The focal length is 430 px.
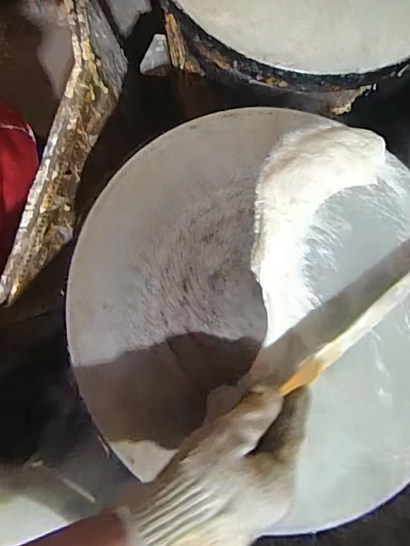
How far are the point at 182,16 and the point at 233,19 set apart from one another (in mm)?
59

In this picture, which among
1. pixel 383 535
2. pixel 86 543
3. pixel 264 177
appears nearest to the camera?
pixel 86 543

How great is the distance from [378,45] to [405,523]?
37.81 inches

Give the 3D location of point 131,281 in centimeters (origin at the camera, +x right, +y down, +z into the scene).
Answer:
(-7.3, -0.4, 42.3)

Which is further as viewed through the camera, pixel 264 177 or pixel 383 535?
pixel 383 535

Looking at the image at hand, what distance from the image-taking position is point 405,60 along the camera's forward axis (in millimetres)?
438

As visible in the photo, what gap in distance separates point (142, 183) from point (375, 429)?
1.024 feet

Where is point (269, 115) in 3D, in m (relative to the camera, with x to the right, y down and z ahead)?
(0.067, -0.175, 0.426)

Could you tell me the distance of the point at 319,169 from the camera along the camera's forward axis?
405mm

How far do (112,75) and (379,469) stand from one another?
1.977 ft

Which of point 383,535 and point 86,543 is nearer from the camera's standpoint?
point 86,543

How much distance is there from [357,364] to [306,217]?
0.14 meters

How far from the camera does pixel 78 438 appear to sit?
466mm

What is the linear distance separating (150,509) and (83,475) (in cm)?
14.6

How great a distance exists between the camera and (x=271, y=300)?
0.42m

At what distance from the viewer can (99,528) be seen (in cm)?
32.6

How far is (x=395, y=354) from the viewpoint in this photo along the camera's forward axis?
437 mm

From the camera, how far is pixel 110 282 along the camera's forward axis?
423 mm

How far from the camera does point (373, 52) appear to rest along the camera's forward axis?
425mm

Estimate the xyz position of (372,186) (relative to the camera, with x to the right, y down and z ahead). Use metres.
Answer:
(0.167, -0.098, 0.428)

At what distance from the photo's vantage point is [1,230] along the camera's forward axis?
27.64 inches

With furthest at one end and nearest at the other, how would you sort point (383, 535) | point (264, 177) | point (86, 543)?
1. point (383, 535)
2. point (264, 177)
3. point (86, 543)
